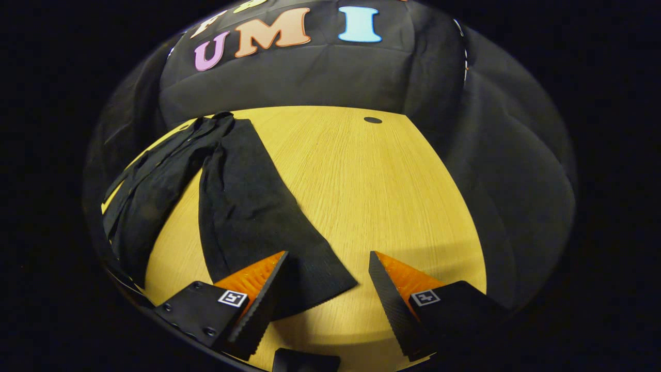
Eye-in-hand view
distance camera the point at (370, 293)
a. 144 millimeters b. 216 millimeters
a
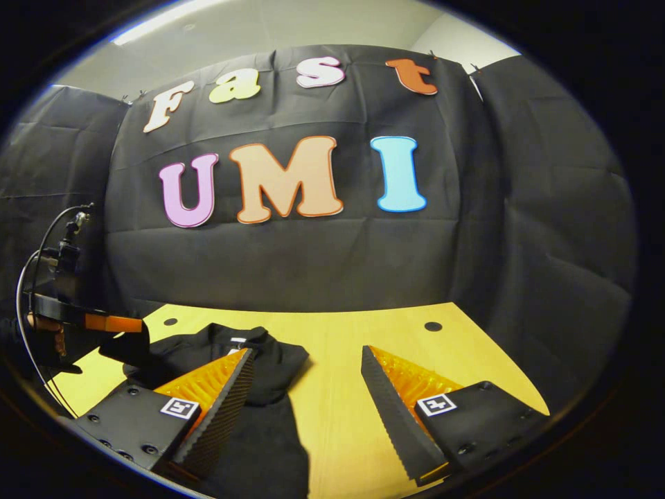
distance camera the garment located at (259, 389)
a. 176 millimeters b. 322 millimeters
b
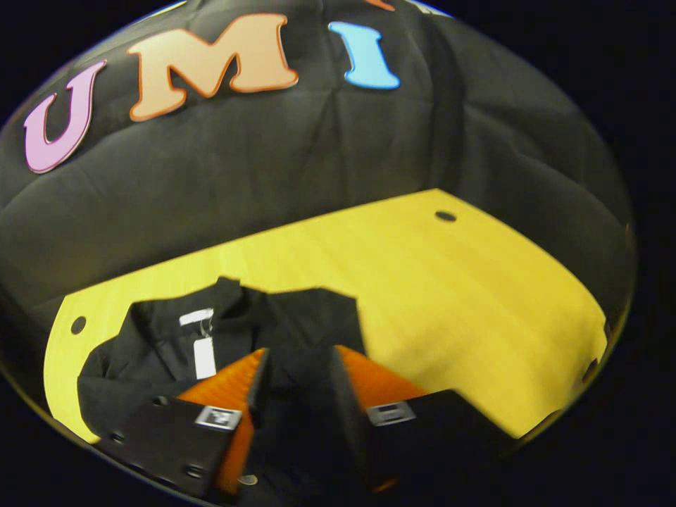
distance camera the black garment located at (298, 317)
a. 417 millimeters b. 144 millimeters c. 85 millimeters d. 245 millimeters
d
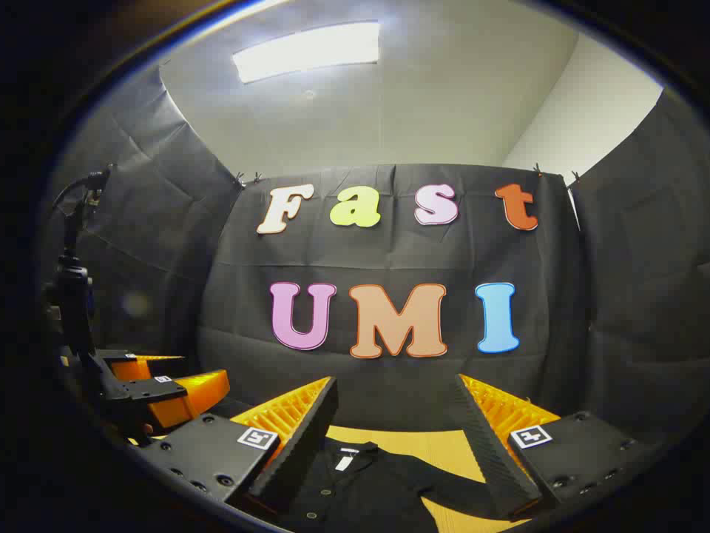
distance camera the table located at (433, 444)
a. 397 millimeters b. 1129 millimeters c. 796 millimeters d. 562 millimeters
d
